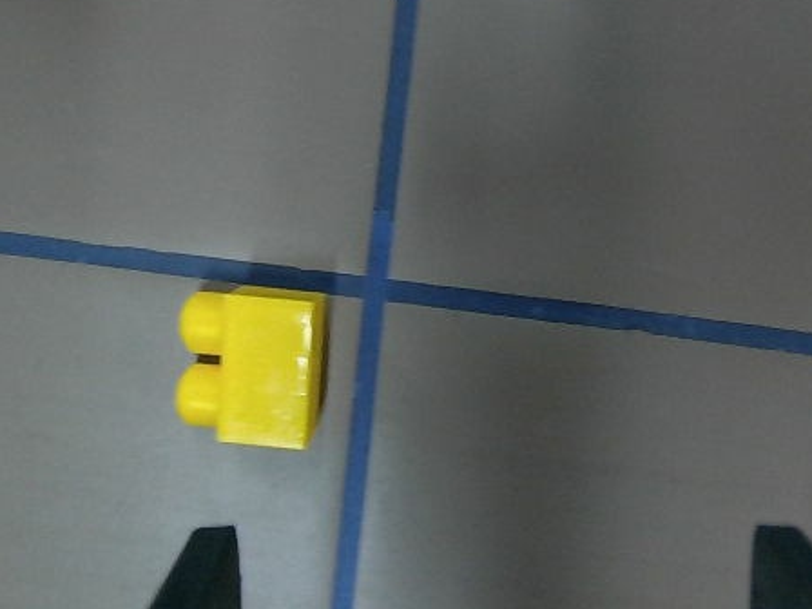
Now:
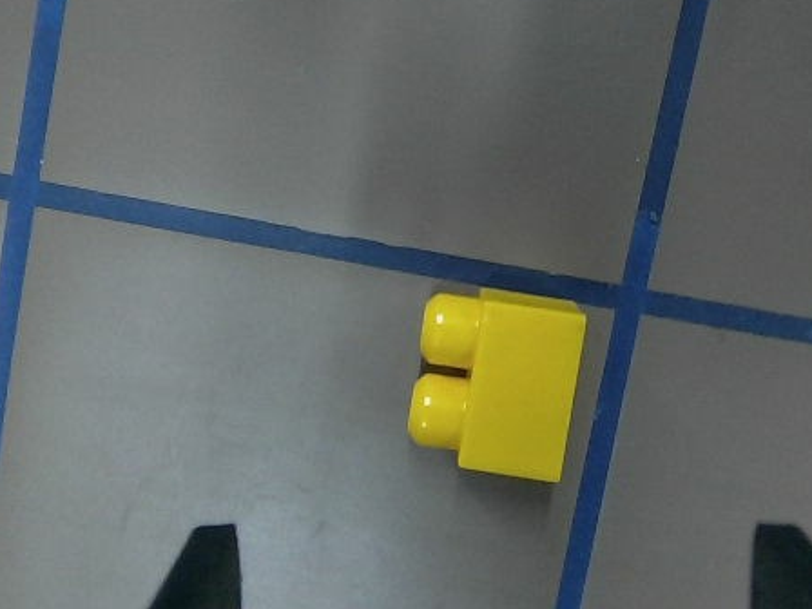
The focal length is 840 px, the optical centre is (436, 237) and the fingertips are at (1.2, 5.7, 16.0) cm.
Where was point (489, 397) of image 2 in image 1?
[239, 381]
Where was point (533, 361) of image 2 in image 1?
[272, 348]
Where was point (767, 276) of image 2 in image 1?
[492, 262]
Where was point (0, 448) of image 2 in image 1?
out of view
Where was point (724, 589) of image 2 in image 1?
[478, 543]
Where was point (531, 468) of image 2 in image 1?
[283, 439]
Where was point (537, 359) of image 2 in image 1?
[275, 347]
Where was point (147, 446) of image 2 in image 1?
out of view
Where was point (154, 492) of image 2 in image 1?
out of view
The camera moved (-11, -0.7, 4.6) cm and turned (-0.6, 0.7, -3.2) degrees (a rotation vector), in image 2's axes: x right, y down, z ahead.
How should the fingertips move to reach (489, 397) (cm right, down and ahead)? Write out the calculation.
Same point in image 1: (239, 381)
Lens distortion: small
With the camera's turn undone = (239, 381) rotated by (0.6, -0.7, 3.2) degrees = (221, 361)
Parallax in x = 221 − 489 = -268 px
Pixels from centre = 221 − 436 = -215 px
Depth = (focal length × move right − pixels from centre × move ahead) ÷ parallax = (840 × (-11) − (-215) × 4.6) ÷ (-268) = (-9240 − (-989)) ÷ (-268) = -8251 ÷ (-268) = 30.8 cm
Right of the camera = (x − centre x) × depth ÷ focal length = (489 − 436) × 30.8 ÷ 840 = 1.9 cm
Down from the camera = (y − centre y) × depth ÷ focal length = (397 − 237) × 30.8 ÷ 840 = 5.9 cm
Offset = (right, down, depth) − fingertips = (1.9, 5.9, 30.8) − (1.2, 5.7, 16.0) = (0.7, 0.2, 14.8) cm
Between the fingers? no
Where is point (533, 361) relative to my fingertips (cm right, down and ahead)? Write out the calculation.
Same point in image 1: (272, 348)
Lens distortion: small
With the camera's turn undone = (272, 348) rotated by (0.6, -0.7, 3.2) degrees = (256, 330)
Parallax in x = 256 − 533 = -277 px
Pixels from centre = 256 − 436 = -180 px
Depth = (focal length × move right − pixels from centre × move ahead) ÷ parallax = (840 × (-11) − (-180) × 4.6) ÷ (-277) = (-9240 − (-828)) ÷ (-277) = -8412 ÷ (-277) = 30.4 cm
Right of the camera = (x − centre x) × depth ÷ focal length = (533 − 436) × 30.4 ÷ 840 = 3.5 cm
Down from the camera = (y − centre y) × depth ÷ focal length = (361 − 237) × 30.4 ÷ 840 = 4.5 cm
Offset = (right, down, depth) − fingertips = (3.5, 4.5, 30.4) − (1.2, 5.7, 16.0) = (2.3, -1.2, 14.4) cm
Between the fingers? no
